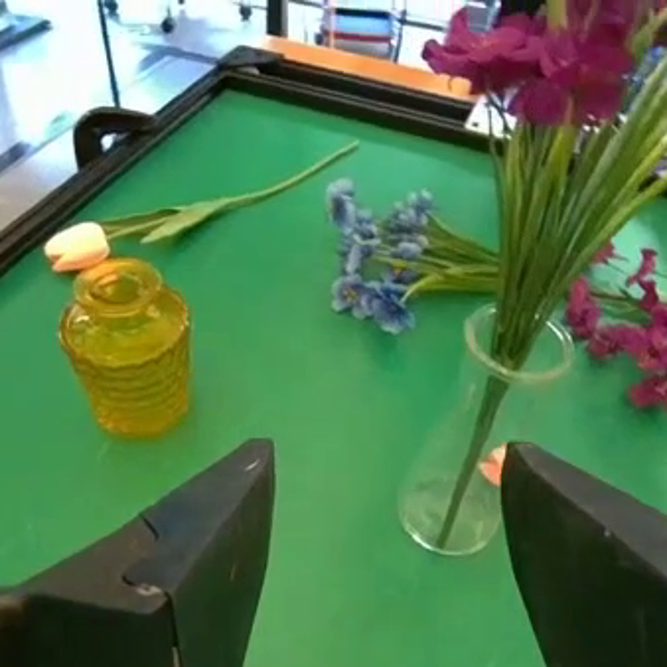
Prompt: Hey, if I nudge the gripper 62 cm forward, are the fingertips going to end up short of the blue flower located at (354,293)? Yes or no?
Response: no

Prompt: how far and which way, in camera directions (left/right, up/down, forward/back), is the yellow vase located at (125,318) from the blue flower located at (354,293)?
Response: left: 13.1 cm, then down: 2.8 cm, then back: 13.7 cm

